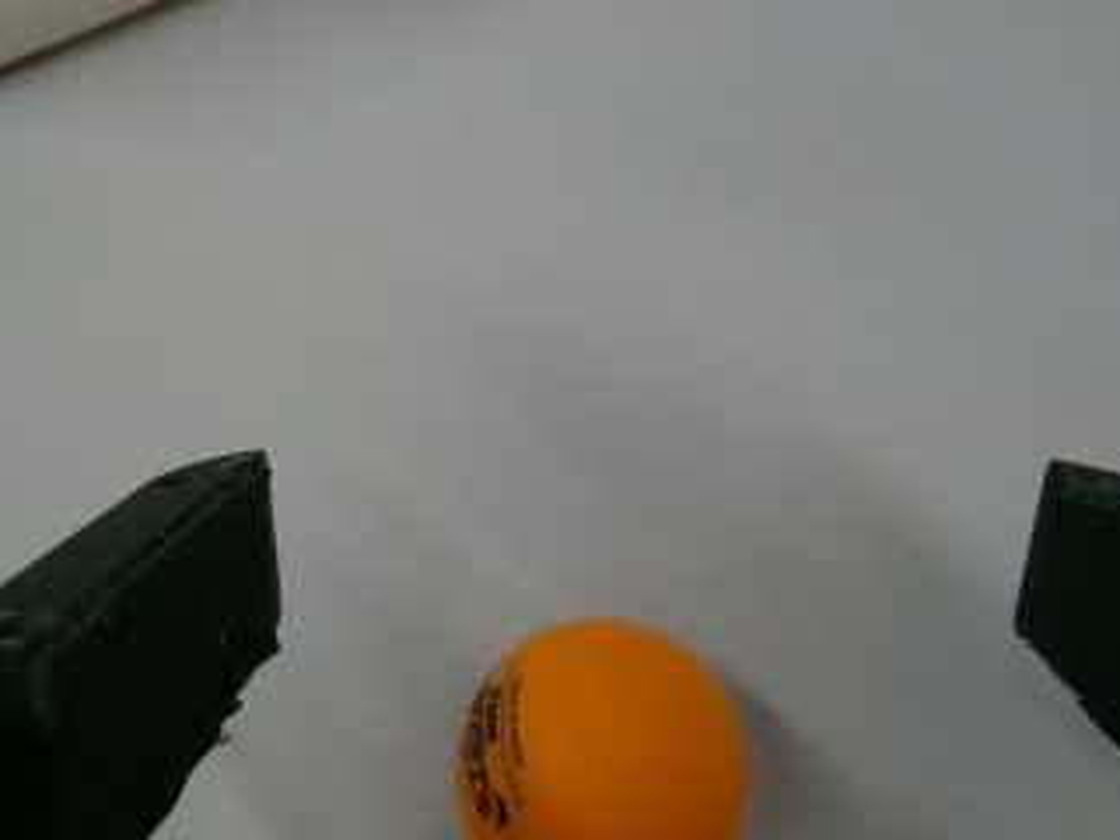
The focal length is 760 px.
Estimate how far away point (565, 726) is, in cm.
9.4
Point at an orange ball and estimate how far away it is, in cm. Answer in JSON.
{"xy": [600, 757], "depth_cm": 9.2}
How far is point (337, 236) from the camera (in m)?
0.20
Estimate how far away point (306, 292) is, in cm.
18.9
